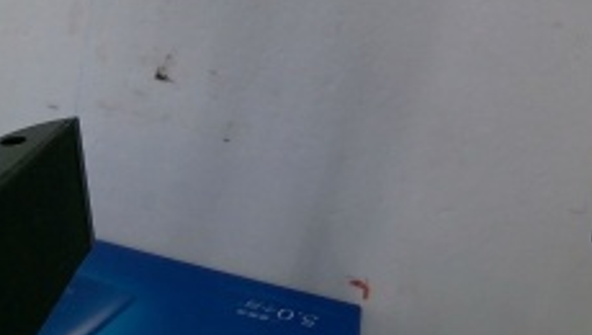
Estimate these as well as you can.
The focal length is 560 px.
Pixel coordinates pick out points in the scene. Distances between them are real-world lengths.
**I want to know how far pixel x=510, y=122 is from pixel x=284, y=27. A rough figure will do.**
108 mm

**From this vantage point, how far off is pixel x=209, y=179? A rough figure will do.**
264 mm

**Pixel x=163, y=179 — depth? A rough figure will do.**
267 mm

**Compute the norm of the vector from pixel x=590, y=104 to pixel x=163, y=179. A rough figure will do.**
194 mm

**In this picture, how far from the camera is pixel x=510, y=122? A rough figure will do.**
243 mm

